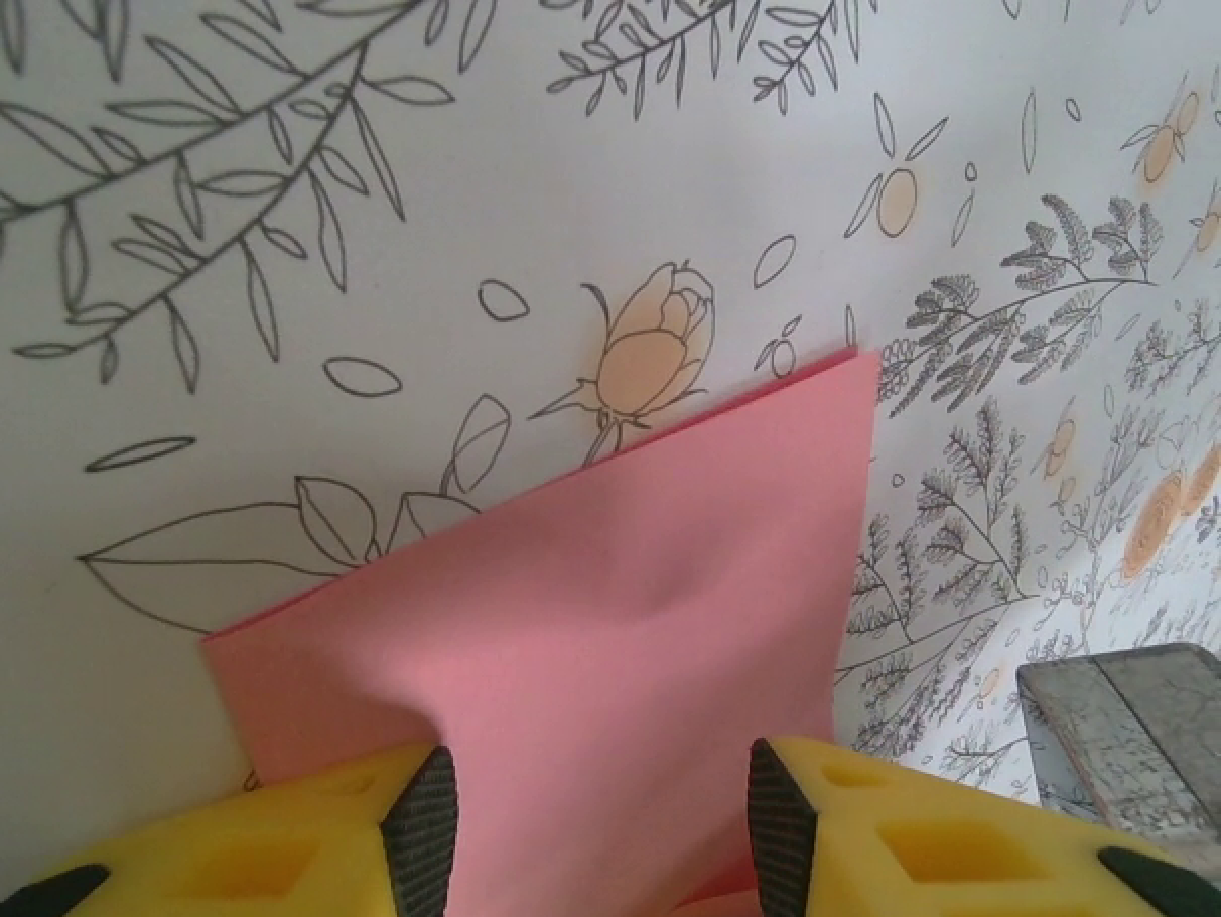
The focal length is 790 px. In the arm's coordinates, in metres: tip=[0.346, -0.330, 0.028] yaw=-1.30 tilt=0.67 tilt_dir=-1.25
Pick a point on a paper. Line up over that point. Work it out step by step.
Paper: at (617, 607)
Spot straight below the gripper: (546, 725)
Error right in the image ≈ 0.012 m
Error up in the image ≈ 0.013 m
Image right, in the arm's axes = (cos(yaw), sin(yaw)) = (cos(-1.30), sin(-1.30)) = (0.267, -0.964)
Image up, in the arm's axes = (-sin(yaw), cos(yaw)) = (0.964, 0.267)
Move = error right × image right + error up × image up = 0.012 × (0.267, -0.964) + 0.013 × (0.964, 0.267) = (0.016, -0.008) m
Goal = tip + move = (0.346, -0.330) + (0.016, -0.008) = (0.362, -0.338) m
Length of the move = √(0.016² + (-0.008)²) = 0.018 m
Lined up before moving (within 0.02 m)? 0.018 < 0.02, so yes
